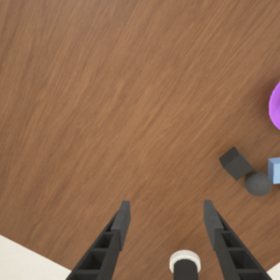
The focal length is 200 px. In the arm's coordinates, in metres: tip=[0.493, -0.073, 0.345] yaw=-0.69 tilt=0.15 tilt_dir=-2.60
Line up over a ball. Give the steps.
Ball: pixel (257, 184)
Going straight down, the gripper lands at: (172, 108)
Offset right in the picture ≈ 0.185 m
Offset up in the picture ≈ -0.157 m
Picture right, in the arm's axes = (cos(yaw), sin(yaw)) = (cos(-0.69), sin(-0.69)) = (0.771, -0.637)
Picture up, in the arm's axes = (-sin(yaw), cos(yaw)) = (0.637, 0.771)
Move = offset right × picture right + offset up × picture up = 0.185 × (0.771, -0.637) + (-0.157) × (0.637, 0.771) = (0.043, -0.239) m
New position = tip + move = (0.493, -0.073) + (0.043, -0.239) = (0.536, -0.312) m
Distance to move = √(0.043² + (-0.239)²) = 0.243 m
Lined up to begin with (within 0.02 m)? 0.243 ≥ 0.02, so no
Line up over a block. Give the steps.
Block: pixel (235, 163)
Going straight down, the gripper lands at: (172, 108)
Offset right in the picture ≈ 0.135 m
Offset up in the picture ≈ -0.110 m
Picture right, in the arm's axes = (cos(yaw), sin(yaw)) = (cos(-0.69), sin(-0.69)) = (0.771, -0.637)
Picture up, in the arm's axes = (-sin(yaw), cos(yaw)) = (0.637, 0.771)
Move = offset right × picture right + offset up × picture up = 0.135 × (0.771, -0.637) + (-0.110) × (0.637, 0.771) = (0.034, -0.171) m
New position = tip + move = (0.493, -0.073) + (0.034, -0.171) = (0.527, -0.244) m
Distance to move = √(0.034² + (-0.171)²) = 0.174 m
Lined up to begin with (within 0.02 m)? 0.174 ≥ 0.02, so no
